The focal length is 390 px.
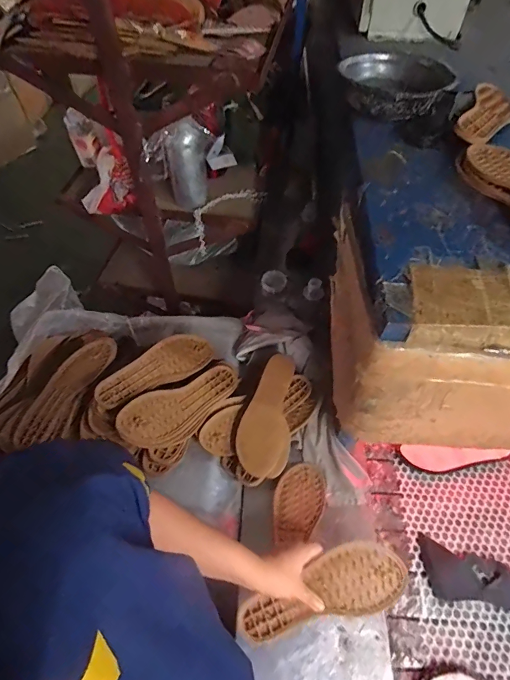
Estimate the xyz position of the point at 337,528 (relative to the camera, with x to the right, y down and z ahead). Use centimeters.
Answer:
(14.5, 33.2, 68.1)

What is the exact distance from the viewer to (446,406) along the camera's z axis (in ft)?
1.877

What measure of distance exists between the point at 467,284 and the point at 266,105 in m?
0.984

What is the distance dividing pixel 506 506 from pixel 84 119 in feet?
3.898

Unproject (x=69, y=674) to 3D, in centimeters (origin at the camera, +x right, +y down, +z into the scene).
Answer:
(-7.5, 13.6, 15.7)

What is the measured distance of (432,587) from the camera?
660 mm

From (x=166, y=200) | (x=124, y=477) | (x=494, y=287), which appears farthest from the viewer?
(x=166, y=200)

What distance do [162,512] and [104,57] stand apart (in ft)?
2.520

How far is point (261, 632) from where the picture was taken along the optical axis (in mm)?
531

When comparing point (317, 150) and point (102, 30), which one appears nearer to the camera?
point (102, 30)

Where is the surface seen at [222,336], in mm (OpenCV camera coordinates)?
(-80, -9, 945)

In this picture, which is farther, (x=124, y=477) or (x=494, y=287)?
(x=494, y=287)

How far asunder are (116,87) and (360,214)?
499 millimetres

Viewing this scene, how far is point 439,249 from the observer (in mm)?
529

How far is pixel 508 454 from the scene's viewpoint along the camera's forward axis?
78.2cm

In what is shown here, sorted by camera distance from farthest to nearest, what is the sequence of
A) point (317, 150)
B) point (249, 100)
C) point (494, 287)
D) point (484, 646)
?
point (317, 150) > point (249, 100) > point (484, 646) > point (494, 287)

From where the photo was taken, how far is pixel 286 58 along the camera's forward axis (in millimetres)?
1161

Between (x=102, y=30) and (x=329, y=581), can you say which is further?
(x=102, y=30)

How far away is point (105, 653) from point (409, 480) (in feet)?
2.324

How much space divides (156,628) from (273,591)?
37.3 cm

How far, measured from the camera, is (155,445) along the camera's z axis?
0.678 m

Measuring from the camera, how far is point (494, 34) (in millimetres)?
999

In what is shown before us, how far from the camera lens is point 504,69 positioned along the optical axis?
88.6cm
